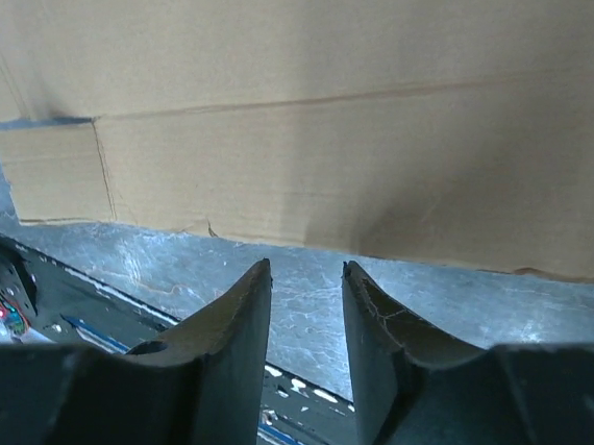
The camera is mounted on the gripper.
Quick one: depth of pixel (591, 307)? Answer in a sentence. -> The camera is separated from pixel (591, 307) by 5.0 inches.
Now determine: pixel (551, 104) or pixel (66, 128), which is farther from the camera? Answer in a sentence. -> Depth comparison of pixel (551, 104) and pixel (66, 128): the farther is pixel (66, 128).
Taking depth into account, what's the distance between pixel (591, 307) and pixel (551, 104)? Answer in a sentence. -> The Euclidean distance from pixel (591, 307) to pixel (551, 104) measures 2.6 inches.
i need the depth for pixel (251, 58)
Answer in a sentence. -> In camera coordinates, pixel (251, 58) has a depth of 6.0 inches.
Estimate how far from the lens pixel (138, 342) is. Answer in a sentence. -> Along the camera's viewing axis, pixel (138, 342) is 12.4 inches out.
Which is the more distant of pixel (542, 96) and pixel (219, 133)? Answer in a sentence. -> Ranking pixel (542, 96) and pixel (219, 133) by depth, the farther comes out as pixel (219, 133).
